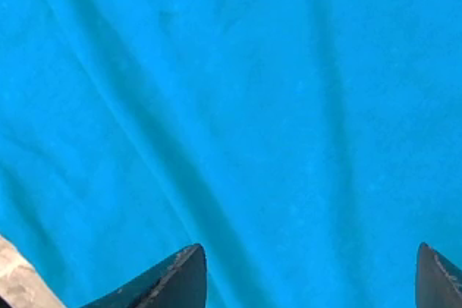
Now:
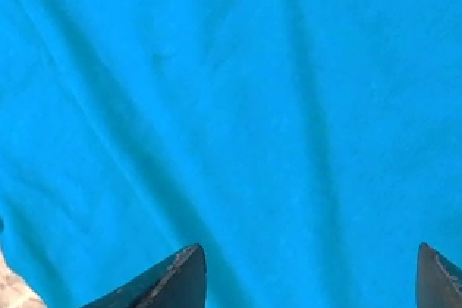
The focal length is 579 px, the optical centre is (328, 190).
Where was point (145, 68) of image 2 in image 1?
[152, 25]
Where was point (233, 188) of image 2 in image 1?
[243, 154]
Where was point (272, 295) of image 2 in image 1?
[280, 265]
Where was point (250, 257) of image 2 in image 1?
[258, 225]
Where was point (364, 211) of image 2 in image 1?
[380, 181]
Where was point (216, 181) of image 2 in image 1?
[224, 145]
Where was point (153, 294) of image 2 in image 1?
on the gripper
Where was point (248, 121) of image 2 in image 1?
[261, 84]
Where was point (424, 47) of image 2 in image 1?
[448, 13]
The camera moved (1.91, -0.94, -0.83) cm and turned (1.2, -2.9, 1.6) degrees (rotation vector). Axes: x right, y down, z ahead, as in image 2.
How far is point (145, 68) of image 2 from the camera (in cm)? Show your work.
Match in image 1: (152, 25)
Lens distortion: small
Corrected for the turn = (152, 25) rotated by (-1.2, 2.9, -1.6) degrees = (180, 45)
Parallax in x = 180 − 145 = 35 px
Pixels from centre = 180 − 328 = -148 px
Depth = (focal length × move right − pixels from centre × move ahead) / parallax = (579 × 1.91 − (-148) × (-0.83)) / 35 = (1105.89 − 122.84) / 35 = 983.05 / 35 = 28.1 cm
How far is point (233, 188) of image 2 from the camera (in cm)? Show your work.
Match in image 1: (243, 154)
Lens distortion: small
Corrected for the turn = (243, 154) rotated by (-1.2, 2.9, -1.6) degrees = (272, 168)
Parallax in x = 272 − 233 = 39 px
Pixels from centre = 272 − 328 = -56 px
Depth = (focal length × move right − pixels from centre × move ahead) / parallax = (579 × 1.91 − (-56) × (-0.83)) / 39 = (1105.89 − 46.48) / 39 = 1059.41 / 39 = 27.2 cm
